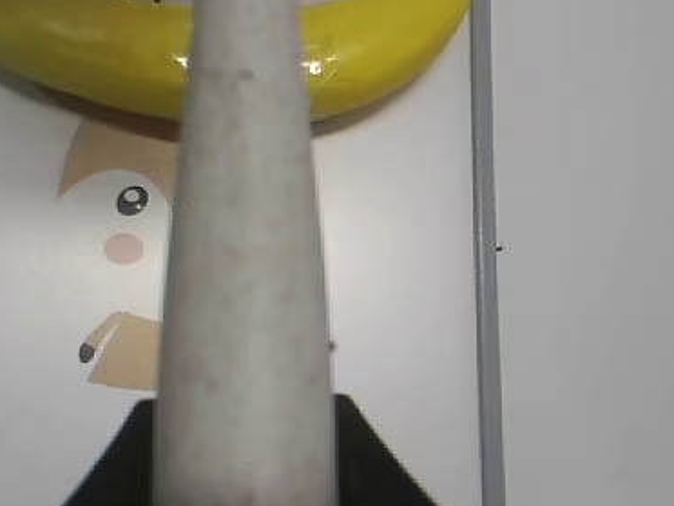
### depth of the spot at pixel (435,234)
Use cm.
Its depth is about 32.1 cm.

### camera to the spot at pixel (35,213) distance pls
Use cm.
Estimated at 29.4 cm.

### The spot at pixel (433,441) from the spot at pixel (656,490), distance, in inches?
They're about 3.3 in apart.

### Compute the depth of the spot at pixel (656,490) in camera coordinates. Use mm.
324 mm.

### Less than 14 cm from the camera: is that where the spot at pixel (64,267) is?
Nope

